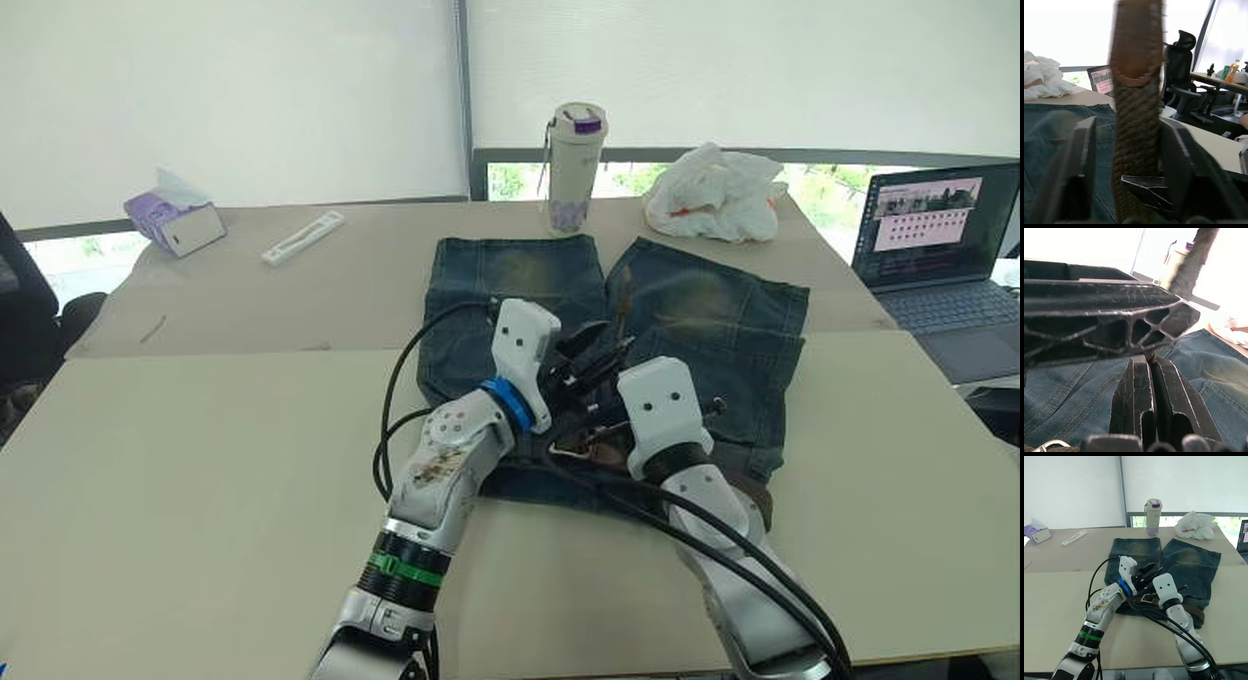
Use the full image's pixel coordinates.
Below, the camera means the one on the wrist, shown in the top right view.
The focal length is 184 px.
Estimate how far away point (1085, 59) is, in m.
1.06
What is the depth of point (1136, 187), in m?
0.10
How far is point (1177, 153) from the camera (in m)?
0.07
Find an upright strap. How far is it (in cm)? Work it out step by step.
Pixel: (1137, 120)
Edges: (1116, 112), (1159, 112)
Apparent size = 1159 - 1116 = 43 px
Physical size: about 2.1 cm
Distance = focal length * physical size / apparent size = 184 * 2.1 / 43 = 9.0 cm
